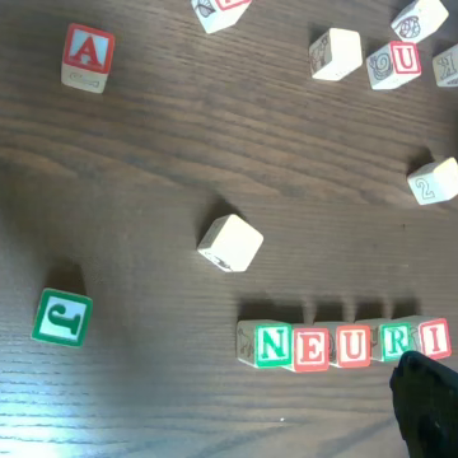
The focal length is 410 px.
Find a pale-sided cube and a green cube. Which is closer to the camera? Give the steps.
Pale-sided cube: at (335, 51), depth ~ 33.3 cm
Green cube: at (64, 311), depth ~ 24.8 cm
Depths: 24.8 < 33.3
Closer to the camera: green cube
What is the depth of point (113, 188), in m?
0.296
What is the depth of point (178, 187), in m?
0.312
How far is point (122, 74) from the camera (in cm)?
30.8
